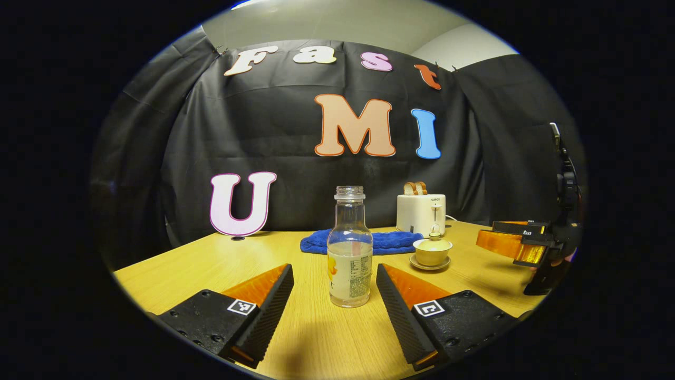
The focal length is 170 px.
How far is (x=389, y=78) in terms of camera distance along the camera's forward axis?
67.9cm

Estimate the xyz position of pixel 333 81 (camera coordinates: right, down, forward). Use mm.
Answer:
(-10, -613, 643)

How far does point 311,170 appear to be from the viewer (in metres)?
0.654

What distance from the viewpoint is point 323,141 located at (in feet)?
2.132

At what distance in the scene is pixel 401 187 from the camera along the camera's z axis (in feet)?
2.276

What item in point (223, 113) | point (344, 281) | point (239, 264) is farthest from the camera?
point (223, 113)

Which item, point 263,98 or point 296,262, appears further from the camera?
point 263,98

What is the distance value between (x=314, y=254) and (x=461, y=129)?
3.427ft

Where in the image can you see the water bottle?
[349,248]

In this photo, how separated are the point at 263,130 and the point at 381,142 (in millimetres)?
504

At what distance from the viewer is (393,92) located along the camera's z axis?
0.681m

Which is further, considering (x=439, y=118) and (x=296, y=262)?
(x=439, y=118)

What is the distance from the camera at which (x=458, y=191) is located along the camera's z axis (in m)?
0.711

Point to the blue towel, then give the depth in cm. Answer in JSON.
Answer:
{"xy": [389, 242], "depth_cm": 40.1}

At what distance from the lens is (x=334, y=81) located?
644 mm

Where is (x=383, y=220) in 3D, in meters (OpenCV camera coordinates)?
(0.205, 0.128, 0.691)

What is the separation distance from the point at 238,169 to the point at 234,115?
298mm

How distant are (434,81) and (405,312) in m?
1.258

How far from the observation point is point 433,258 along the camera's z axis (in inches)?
10.26
